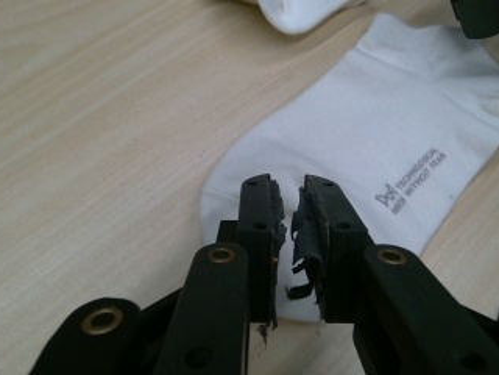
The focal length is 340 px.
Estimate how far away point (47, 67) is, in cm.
15.4
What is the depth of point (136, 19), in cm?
17.3
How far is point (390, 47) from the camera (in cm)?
17.7
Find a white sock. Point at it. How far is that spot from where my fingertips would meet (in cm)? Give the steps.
Where the fingertips would meet: pixel (287, 210), depth ≈ 11.4 cm
White sock: pixel (395, 128), depth ≈ 15.6 cm
Ahead = object depth - fingertip depth = 15.6 - 11.4 = 4.2 cm
Right of the fingertips ≈ 5.3 cm
Down from the fingertips ≈ -3.5 cm
Distance = √(ahead² + right² + down²) = √(4.2² + 5.3² + (-3.5)²) = 7.6 cm
